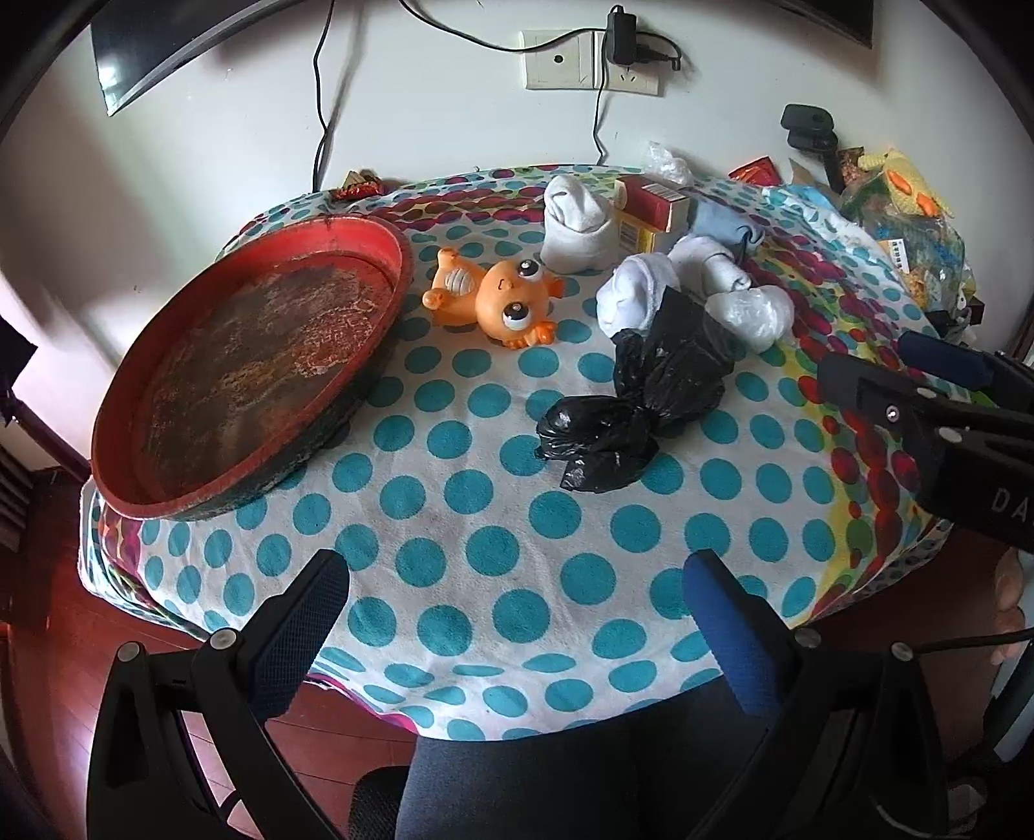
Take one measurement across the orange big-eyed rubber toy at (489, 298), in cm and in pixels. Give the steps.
Real size ≈ 7.1 cm
Edges: (431, 287), (547, 309)
Apparent size = √((547 - 431)² + (309 - 287)²) = 118 px
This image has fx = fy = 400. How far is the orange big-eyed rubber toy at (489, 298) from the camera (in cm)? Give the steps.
Depth = focal length × real size / apparent size = 400 × 7.1 / 118 = 24.1 cm
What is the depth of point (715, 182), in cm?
41.4
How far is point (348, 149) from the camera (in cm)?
37.9
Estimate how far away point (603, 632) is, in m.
0.154
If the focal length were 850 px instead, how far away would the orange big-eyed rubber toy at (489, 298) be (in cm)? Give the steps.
Depth = focal length × real size / apparent size = 850 × 7.1 / 118 = 51.1 cm
